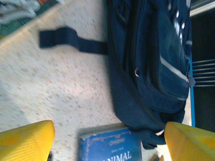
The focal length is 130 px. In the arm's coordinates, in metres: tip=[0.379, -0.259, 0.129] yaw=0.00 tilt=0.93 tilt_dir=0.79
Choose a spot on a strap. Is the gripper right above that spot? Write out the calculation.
Strap: at (67, 40)
Where the gripper would land: (51, 113)
Error right in the image: about 0.003 m
Error up in the image: about 0.093 m
Image right, in the arm's axes = (cos(yaw), sin(yaw)) = (cos(0.00), sin(0.00)) = (1.000, 0.000)
Image up, in the arm's axes = (-sin(yaw), cos(yaw)) = (0.000, 1.000)
Move = error right * image right + error up * image up = 0.003 * (1.000, 0.000) + 0.093 * (0.000, 1.000) = (0.003, 0.093) m
Target = tip + move = (0.379, -0.259) + (0.003, 0.093) = (0.382, -0.166) m
Length of the move = sqrt(0.003^2 + 0.093^2) = 0.093 m
Lined up (within 0.02 m)? 0.093 >= 0.02, so no
